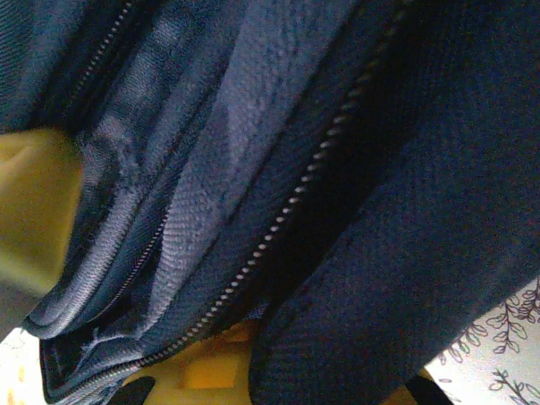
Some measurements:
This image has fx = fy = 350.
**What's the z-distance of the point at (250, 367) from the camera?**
6.5 centimetres.

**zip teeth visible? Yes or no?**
Yes.

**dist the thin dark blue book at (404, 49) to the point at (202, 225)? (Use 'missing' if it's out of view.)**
missing

